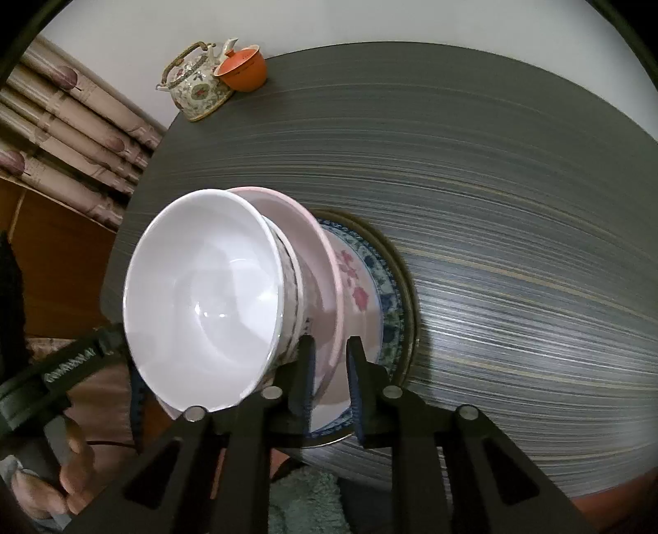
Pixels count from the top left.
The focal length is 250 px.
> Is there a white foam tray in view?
nope
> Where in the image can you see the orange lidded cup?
(245,72)
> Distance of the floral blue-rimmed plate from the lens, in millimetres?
It's roughly 175 mm from the lens.
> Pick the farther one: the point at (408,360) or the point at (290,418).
The point at (408,360) is the farther one.
